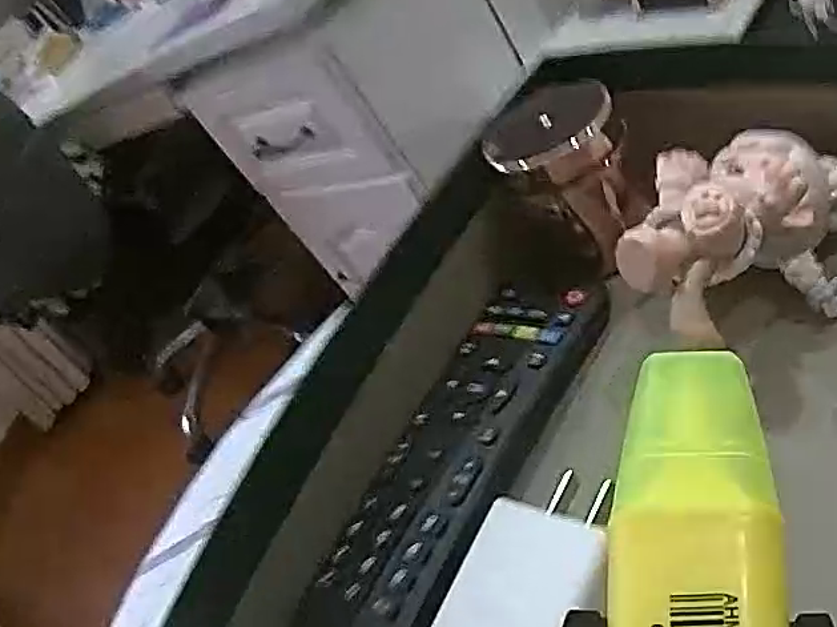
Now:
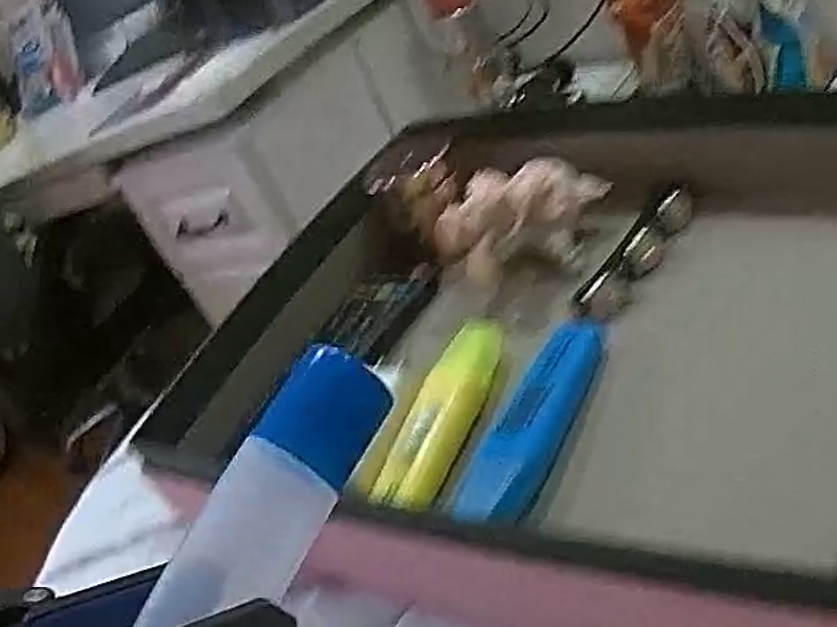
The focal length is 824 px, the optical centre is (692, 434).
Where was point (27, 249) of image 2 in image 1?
[92, 177]
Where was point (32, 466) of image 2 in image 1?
[120, 388]
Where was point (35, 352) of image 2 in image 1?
[110, 285]
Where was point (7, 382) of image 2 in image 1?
[84, 314]
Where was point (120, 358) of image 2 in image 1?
[206, 274]
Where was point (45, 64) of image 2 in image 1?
out of view
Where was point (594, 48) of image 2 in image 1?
out of view
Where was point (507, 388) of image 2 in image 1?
hidden
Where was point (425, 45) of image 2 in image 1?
out of view
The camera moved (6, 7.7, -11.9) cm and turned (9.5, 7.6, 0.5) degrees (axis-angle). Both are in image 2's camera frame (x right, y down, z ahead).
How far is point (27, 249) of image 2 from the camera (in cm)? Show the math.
Same point in image 1: (92, 177)
Lens distortion: too large to triangulate
Depth ≈ 100.3 cm
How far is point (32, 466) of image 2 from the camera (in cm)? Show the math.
Same point in image 1: (120, 388)
Lens distortion: too large to triangulate
Depth ≈ 163.4 cm
